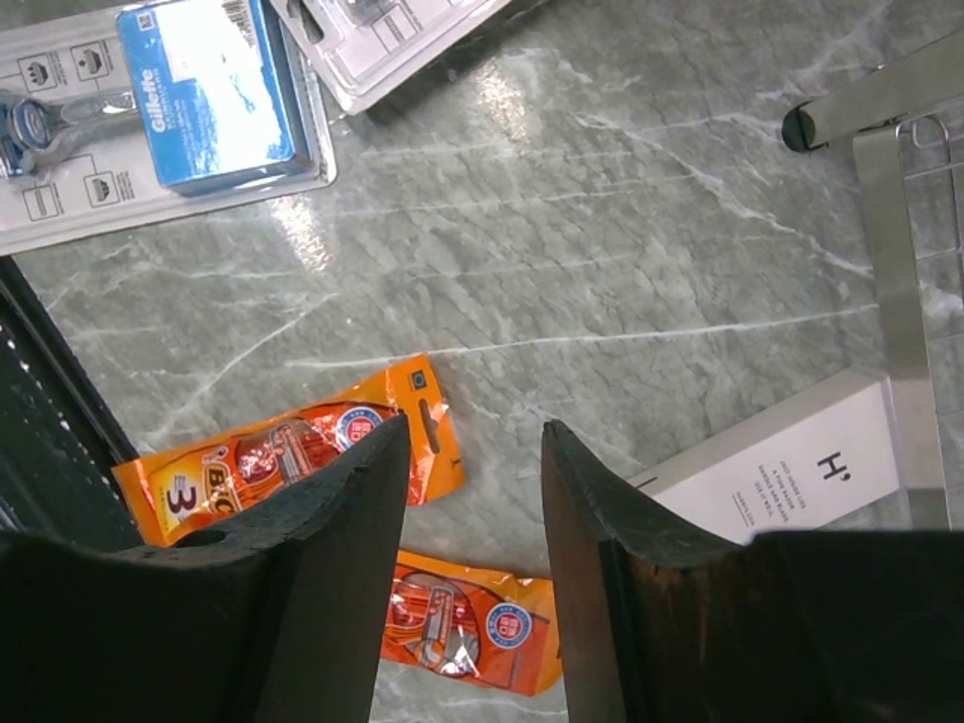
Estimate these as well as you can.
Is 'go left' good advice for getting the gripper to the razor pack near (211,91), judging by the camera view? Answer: Yes.
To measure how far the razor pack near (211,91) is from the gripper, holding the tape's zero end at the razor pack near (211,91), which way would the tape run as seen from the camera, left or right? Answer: Right.
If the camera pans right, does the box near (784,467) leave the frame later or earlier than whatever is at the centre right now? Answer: Later.
